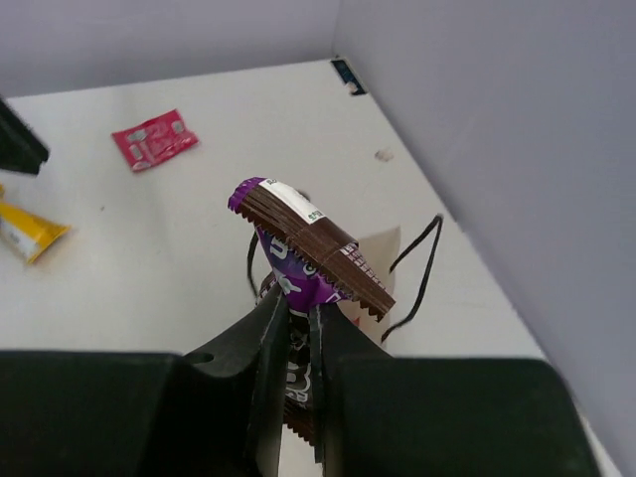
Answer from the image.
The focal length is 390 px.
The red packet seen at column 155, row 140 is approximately 104 millimeters in width.
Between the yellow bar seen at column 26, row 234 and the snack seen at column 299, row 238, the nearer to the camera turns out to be the snack.
